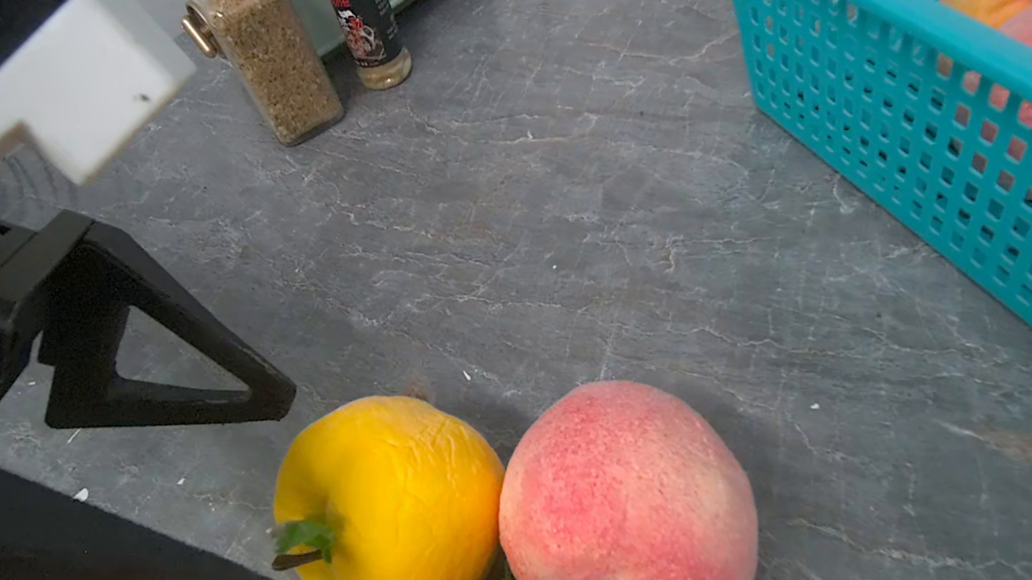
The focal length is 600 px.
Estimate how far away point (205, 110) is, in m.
0.476
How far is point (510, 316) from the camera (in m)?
0.297
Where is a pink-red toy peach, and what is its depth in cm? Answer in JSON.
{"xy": [625, 503], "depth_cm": 15.8}
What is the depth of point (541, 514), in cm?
16.4
